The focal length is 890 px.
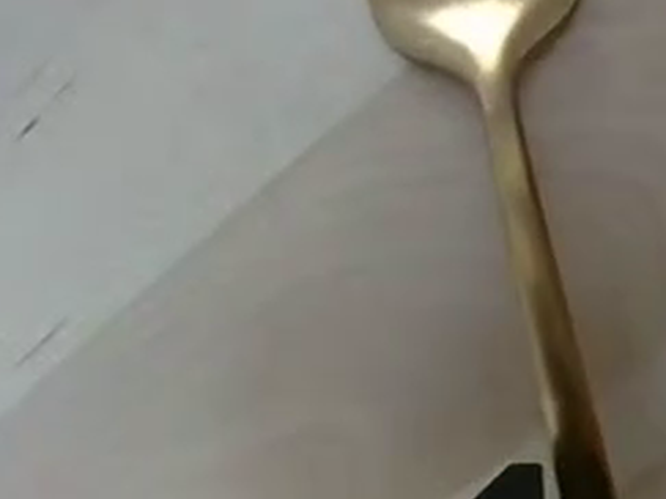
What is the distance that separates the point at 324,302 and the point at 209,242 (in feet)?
0.056

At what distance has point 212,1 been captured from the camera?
0.121 metres

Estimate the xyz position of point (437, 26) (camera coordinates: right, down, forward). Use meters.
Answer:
(0.013, -0.027, 0.109)

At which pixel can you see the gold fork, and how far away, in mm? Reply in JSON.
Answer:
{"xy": [522, 201], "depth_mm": 108}

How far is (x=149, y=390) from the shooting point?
12.5 centimetres

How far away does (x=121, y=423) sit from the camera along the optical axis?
127mm

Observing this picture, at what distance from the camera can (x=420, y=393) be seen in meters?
0.115

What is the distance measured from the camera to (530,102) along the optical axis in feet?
0.359

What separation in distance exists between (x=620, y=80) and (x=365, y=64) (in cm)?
3.2

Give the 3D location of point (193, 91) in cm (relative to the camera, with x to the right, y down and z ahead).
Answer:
(-1.7, -2.0, 12.2)

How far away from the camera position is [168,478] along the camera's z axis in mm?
125

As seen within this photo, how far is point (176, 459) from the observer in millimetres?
125

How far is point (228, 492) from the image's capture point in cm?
12.3

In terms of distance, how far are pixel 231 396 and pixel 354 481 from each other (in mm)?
20
